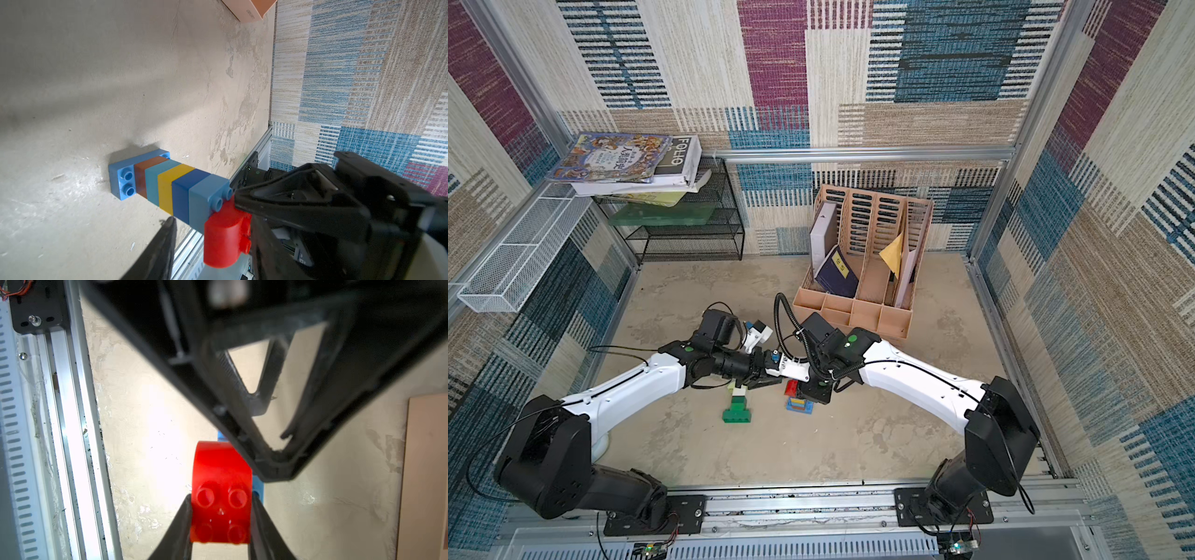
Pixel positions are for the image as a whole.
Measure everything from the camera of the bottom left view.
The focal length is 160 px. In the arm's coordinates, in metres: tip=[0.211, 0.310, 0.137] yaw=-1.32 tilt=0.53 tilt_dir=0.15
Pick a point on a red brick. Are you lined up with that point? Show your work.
Red brick: at (218, 469)
Spot straight below the gripper: (222, 508)
Gap right in the picture: about -0.003 m
Gap up in the picture: about 0.025 m
Picture right, in the arm's axes = (cos(yaw), sin(yaw)) = (cos(-1.32), sin(-1.32)) = (0.248, -0.969)
Picture up, in the arm's axes = (-sin(yaw), cos(yaw)) = (0.969, 0.248)
Move = gap right * picture right + gap up * picture up = -0.003 * (0.248, -0.969) + 0.025 * (0.969, 0.248) = (0.023, 0.009) m
Target = tip + move = (0.211, 0.310) + (0.023, 0.009) = (0.234, 0.319) m
Distance to move = sqrt(0.023^2 + 0.009^2) = 0.025 m
Lined up (within 0.02 m)? 0.025 >= 0.02, so no
